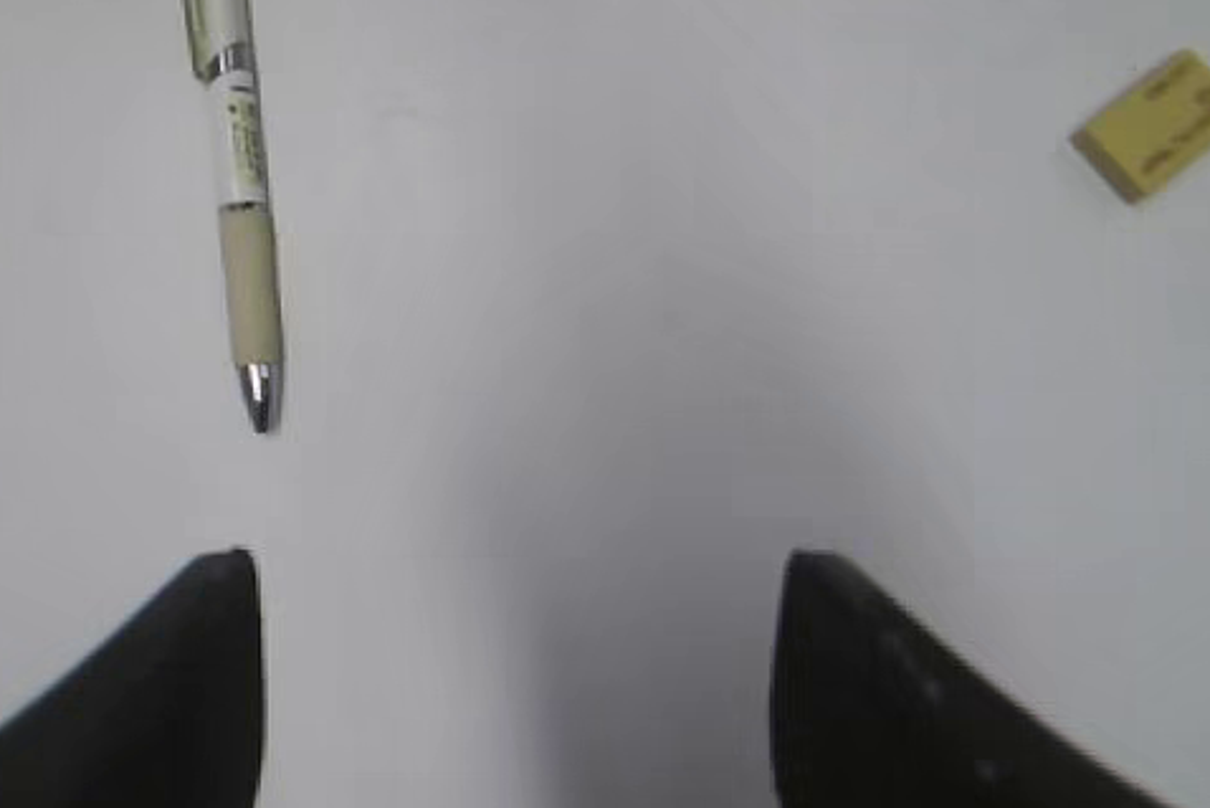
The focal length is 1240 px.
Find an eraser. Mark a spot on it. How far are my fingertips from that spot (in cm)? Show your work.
Where the fingertips would meet: pixel (517, 677), depth ≈ 12.0 cm
Eraser: pixel (1160, 122), depth ≈ 29.3 cm
Forward = object depth - fingertip depth = 29.3 - 12.0 = 17.3 cm
Right of the fingertips ≈ 15.4 cm
Down from the fingertips ≈ -7.9 cm
Total distance = sqrt(forward^2 + right^2 + down^2) = sqrt(17.3^2 + 15.4^2 + (-7.9)^2) = 24.5 cm
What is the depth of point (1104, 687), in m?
0.289
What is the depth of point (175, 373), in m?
0.303
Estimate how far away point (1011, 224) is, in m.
0.302
